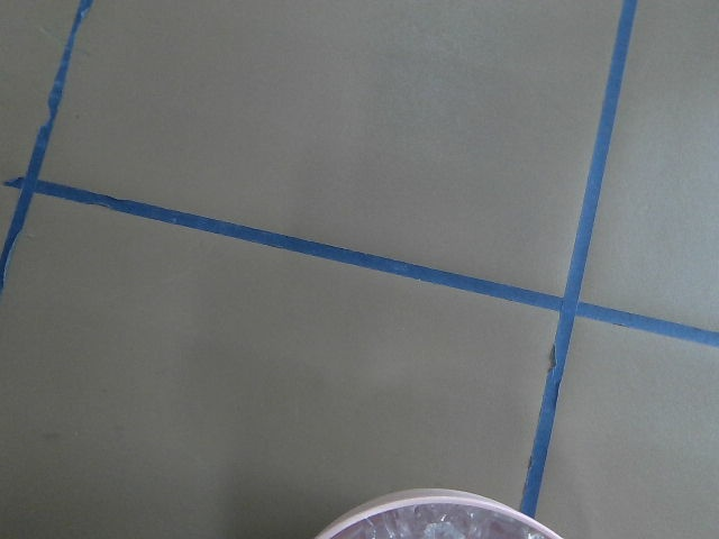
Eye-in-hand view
From where the picture was taken, the spot at pixel x=278, y=435 is about 36.3 centimetres away.
The range from the camera to the spot at pixel x=631, y=75 is 37.9 centimetres.
Looking through the camera, the spot at pixel x=554, y=238 is about 36.9 centimetres away.
The camera sees the spot at pixel x=427, y=64 at a depth of 38.4 centimetres.
From the lens, the spot at pixel x=62, y=194 is about 38.4 centimetres away.
The segment joining the spot at pixel x=661, y=137 and the spot at pixel x=621, y=504 has a length of 25.9 centimetres.
